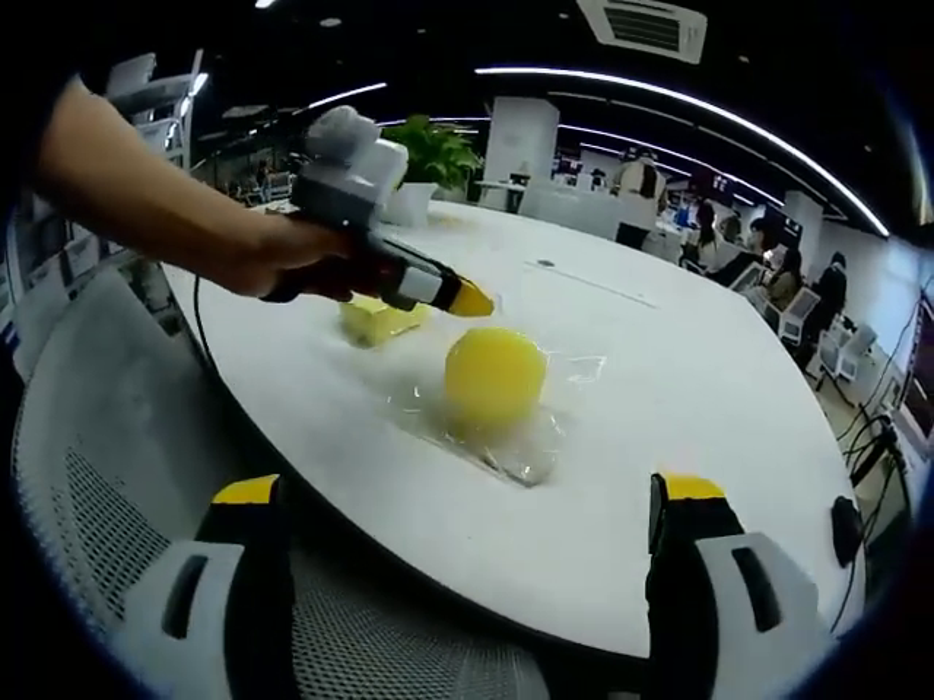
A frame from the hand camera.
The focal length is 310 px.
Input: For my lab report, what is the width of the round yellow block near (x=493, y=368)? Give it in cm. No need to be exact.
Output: 8
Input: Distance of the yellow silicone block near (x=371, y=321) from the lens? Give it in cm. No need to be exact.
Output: 31
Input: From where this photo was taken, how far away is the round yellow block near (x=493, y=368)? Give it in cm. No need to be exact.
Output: 23
